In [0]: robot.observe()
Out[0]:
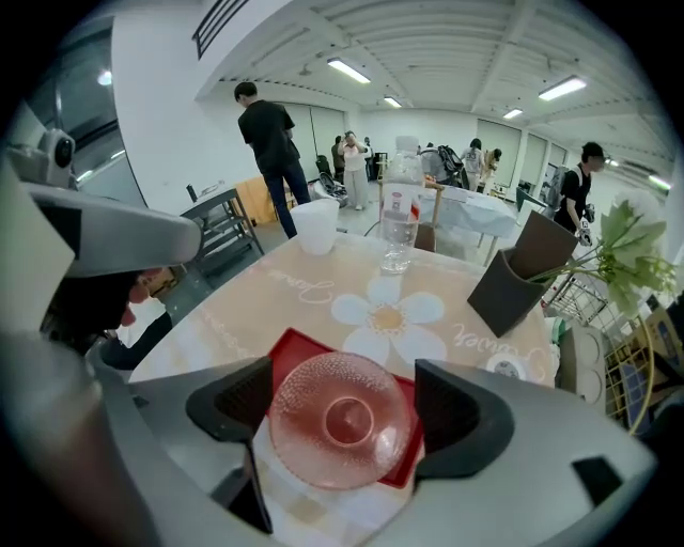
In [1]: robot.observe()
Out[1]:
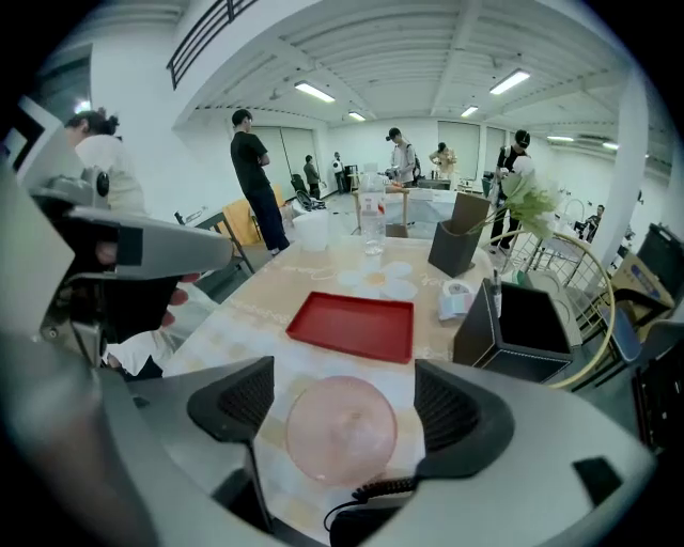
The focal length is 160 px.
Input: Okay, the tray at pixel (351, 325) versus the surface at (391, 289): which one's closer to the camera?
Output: The tray at pixel (351, 325).
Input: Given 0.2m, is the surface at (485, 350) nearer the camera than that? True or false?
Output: True.
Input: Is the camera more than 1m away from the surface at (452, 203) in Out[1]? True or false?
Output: True.
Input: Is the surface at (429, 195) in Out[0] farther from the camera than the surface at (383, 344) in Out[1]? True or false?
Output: True.
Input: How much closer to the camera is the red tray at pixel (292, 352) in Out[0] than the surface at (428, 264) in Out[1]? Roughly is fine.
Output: 0.16m.
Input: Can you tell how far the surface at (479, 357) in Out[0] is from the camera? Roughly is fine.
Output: Around 0.16m.
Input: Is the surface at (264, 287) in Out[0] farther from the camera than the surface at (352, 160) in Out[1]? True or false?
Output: False.
